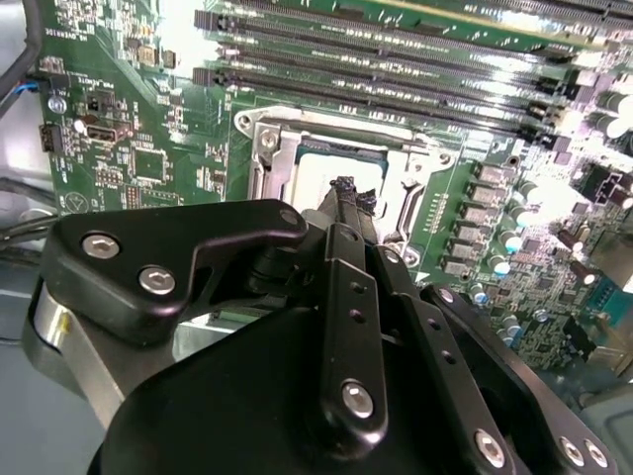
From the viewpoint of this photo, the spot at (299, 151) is 0.18 metres away.
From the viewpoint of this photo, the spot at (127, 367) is 0.07 metres away.
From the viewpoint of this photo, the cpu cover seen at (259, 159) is 0.18 metres away.
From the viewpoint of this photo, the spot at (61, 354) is 0.08 metres away.
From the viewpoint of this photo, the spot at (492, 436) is 0.07 metres away.
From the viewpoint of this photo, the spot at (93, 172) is 0.20 metres away.
